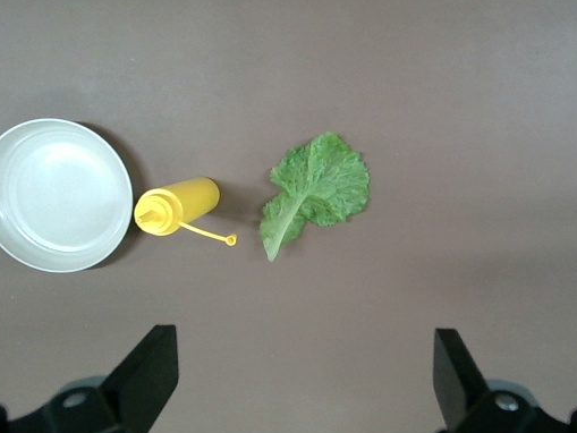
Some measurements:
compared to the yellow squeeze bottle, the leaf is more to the right in this shot.
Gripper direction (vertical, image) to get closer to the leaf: up.
